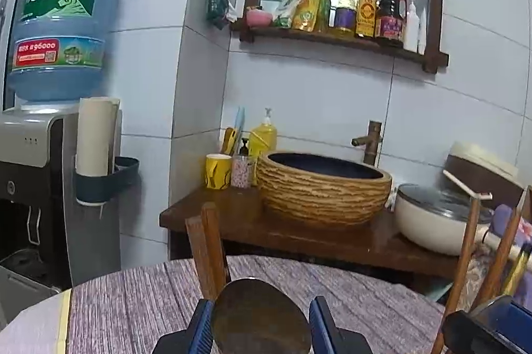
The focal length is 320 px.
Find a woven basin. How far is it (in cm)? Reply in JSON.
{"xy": [323, 185], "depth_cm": 71.8}
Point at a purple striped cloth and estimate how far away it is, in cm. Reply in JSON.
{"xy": [134, 311], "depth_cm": 40.9}
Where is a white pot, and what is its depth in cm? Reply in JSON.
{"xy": [434, 217], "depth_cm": 67.4}
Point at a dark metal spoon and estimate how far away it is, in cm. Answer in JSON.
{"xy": [260, 338], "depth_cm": 11.2}
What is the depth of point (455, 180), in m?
0.730
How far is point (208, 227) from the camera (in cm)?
14.6
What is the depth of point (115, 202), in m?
0.848
